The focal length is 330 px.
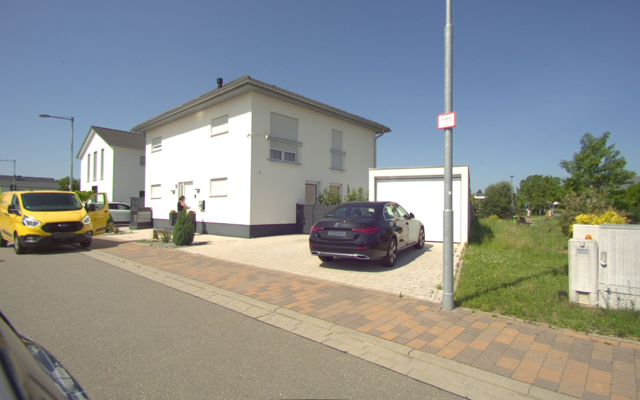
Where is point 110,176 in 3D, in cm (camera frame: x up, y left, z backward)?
(155, 1481, -2408)

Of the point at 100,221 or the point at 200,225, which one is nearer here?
the point at 100,221

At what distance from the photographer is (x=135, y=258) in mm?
9048

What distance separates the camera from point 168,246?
11.4 m

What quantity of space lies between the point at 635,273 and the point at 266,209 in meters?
11.1

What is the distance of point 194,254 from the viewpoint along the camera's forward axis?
9.51m

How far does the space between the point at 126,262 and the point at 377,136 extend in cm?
1455

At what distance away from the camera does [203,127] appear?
15409mm

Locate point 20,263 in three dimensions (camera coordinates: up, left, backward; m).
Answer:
(-1.63, 7.60, -8.59)

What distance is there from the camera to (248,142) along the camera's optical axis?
13.0 metres

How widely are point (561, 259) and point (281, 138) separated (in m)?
10.4

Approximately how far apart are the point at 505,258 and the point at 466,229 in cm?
244

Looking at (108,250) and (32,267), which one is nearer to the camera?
(32,267)

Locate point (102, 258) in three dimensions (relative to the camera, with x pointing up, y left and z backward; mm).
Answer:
(-1623, 5974, -9326)

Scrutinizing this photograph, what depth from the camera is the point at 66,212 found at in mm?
10826

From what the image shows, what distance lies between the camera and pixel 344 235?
700 cm

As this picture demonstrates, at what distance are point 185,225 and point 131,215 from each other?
10.1 m

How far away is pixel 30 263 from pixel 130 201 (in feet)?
57.0

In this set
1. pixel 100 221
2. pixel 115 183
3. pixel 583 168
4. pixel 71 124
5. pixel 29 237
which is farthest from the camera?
pixel 115 183

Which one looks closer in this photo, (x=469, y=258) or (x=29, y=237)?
(x=469, y=258)

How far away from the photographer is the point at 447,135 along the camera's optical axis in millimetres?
4460

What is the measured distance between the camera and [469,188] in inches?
423

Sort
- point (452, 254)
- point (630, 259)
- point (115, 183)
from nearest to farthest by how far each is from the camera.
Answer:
point (630, 259)
point (452, 254)
point (115, 183)
